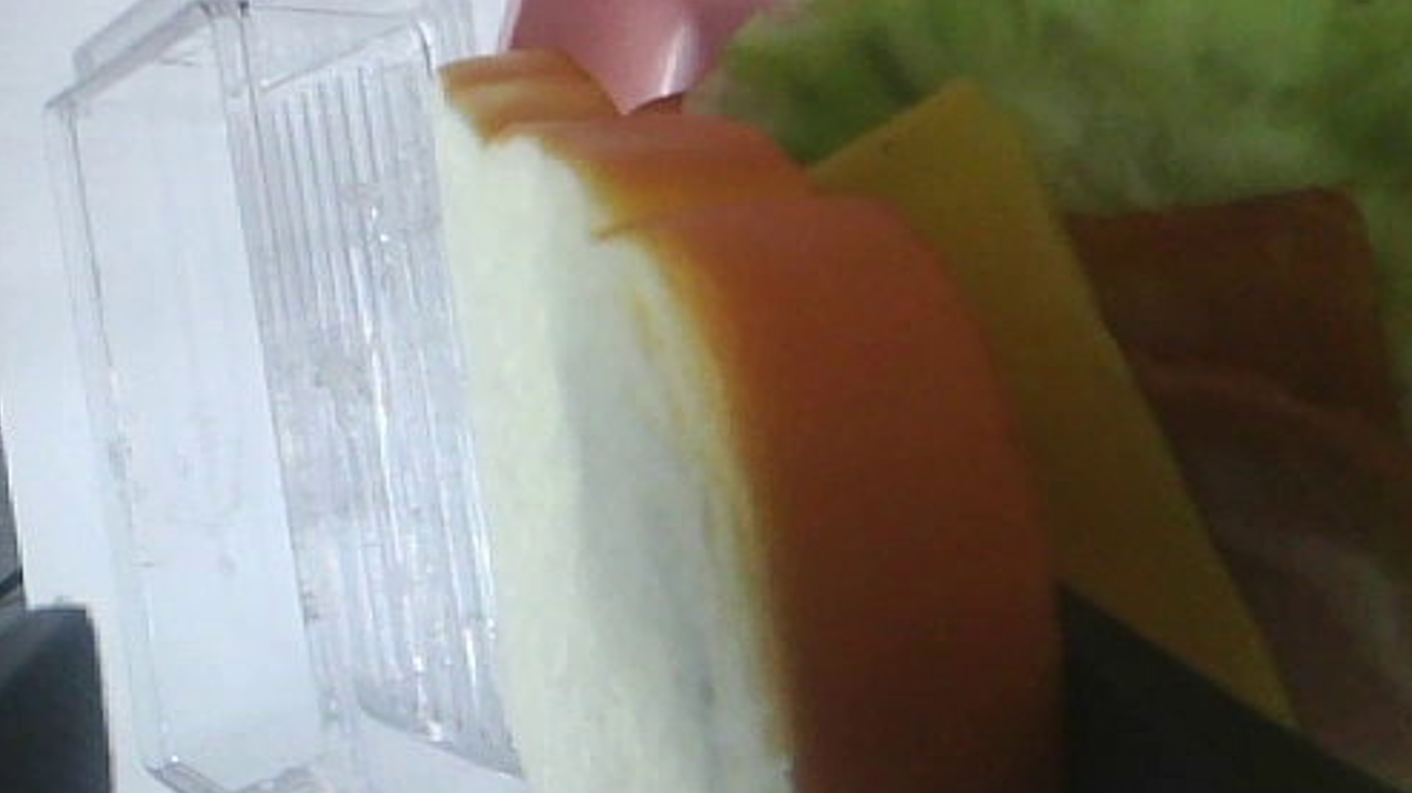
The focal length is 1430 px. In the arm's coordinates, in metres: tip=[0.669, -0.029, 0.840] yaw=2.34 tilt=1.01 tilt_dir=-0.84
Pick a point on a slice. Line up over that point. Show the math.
Slice: at (780, 631)
Spot straight below the gripper: (1197, 438)
Offset right in the image: about 0.030 m, after correcting for the viewing angle (in raw pixels, the point is left of the landing spot)
Offset up in the image: about 0.020 m, after correcting for the viewing angle (in raw pixels, the point is below the landing spot)
Image right, in the arm's axes = (cos(yaw), sin(yaw)) = (cos(2.34), sin(2.34)) = (-0.696, 0.718)
Image up, in the arm's axes = (-sin(yaw), cos(yaw)) = (-0.718, -0.696)
Move = offset right * image right + offset up * image up = 0.030 * (-0.696, 0.718) + 0.020 * (-0.718, -0.696) = (-0.035, 0.008) m
Goal = tip + move = (0.669, -0.029) + (-0.035, 0.008) = (0.634, -0.021) m
Distance to move = sqrt((-0.035)^2 + 0.008^2) = 0.036 m
Lined up to begin with (within 0.02 m)? 0.036 >= 0.02, so no
